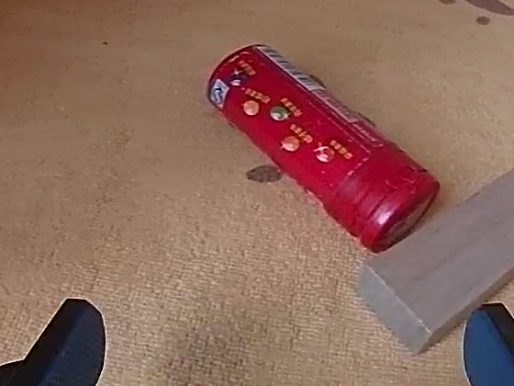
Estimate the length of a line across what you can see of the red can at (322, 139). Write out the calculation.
True size ≈ 3.1 cm
Endpoints: (291, 178), (349, 108)
Size in pixels = √((349 - 291)² + (178 - 108)²) = 91 px
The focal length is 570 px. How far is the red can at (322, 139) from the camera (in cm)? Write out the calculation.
Depth = focal length · true size / size in pixels = 570 · 3.1 / 91 = 19.4 cm
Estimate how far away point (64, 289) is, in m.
0.16
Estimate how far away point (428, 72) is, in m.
0.27
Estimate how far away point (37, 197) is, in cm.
18.0
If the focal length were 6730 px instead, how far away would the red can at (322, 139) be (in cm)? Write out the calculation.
Depth = focal length · true size / size in pixels = 6730 · 3.1 / 91 = 229.3 cm
